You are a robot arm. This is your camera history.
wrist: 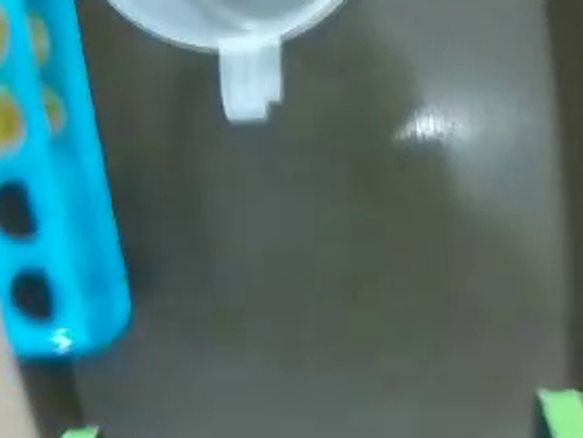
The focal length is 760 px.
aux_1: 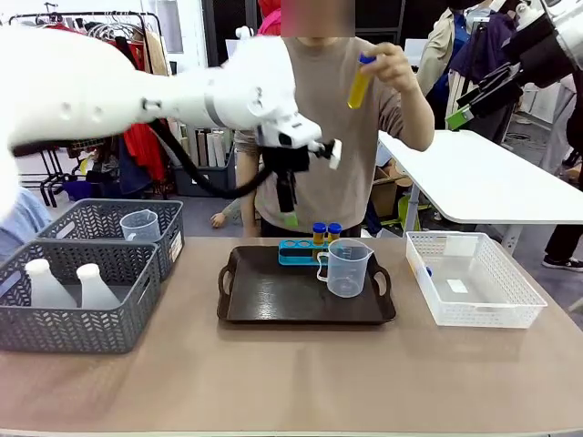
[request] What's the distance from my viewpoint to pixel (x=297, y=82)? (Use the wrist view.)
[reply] about 337 millimetres
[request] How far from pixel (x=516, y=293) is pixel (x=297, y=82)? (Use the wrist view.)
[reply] about 143 millimetres
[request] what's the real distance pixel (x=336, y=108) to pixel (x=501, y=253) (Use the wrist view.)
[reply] about 103 millimetres
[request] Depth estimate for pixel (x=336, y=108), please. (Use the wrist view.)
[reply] about 338 millimetres
